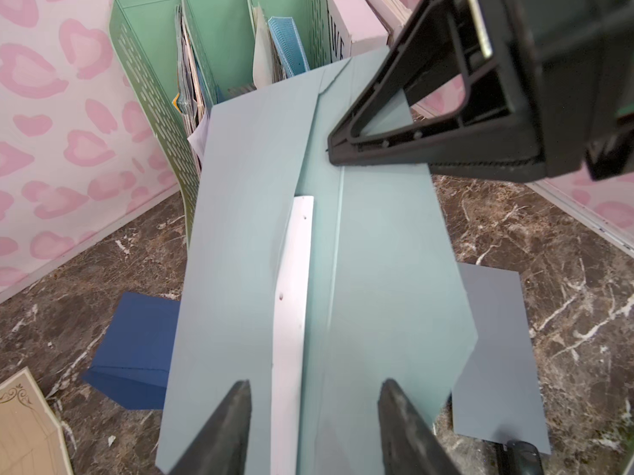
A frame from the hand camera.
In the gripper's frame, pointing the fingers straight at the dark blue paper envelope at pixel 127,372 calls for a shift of 10.2 inches left and 10.2 inches down.
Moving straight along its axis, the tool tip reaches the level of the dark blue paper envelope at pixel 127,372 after 8.4 inches.
